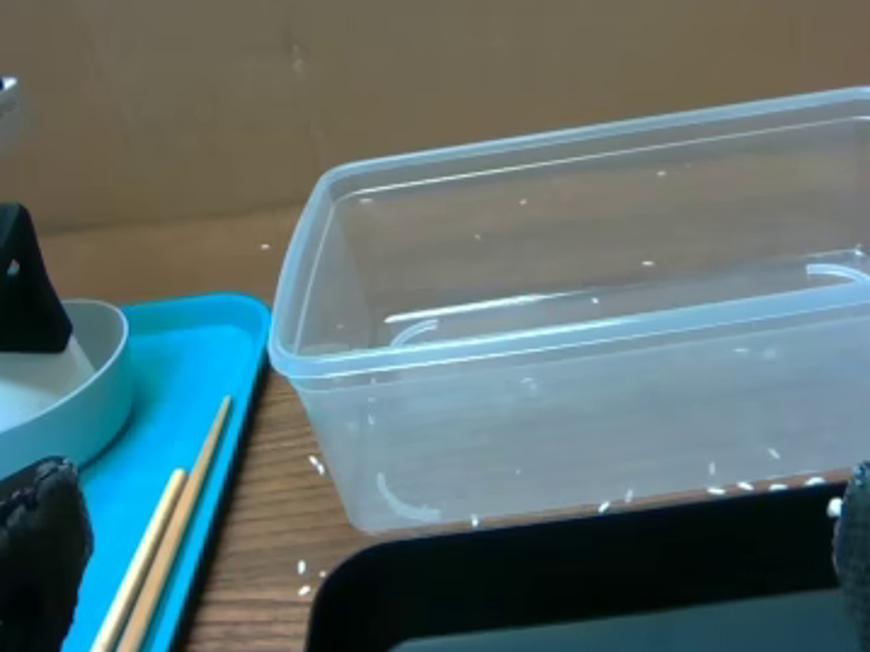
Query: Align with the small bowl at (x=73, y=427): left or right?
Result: left
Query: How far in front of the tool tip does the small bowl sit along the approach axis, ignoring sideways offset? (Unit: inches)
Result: approx. 8.9 in
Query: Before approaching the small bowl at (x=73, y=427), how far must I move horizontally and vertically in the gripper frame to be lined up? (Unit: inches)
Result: left: 7.3 in, down: 7.0 in
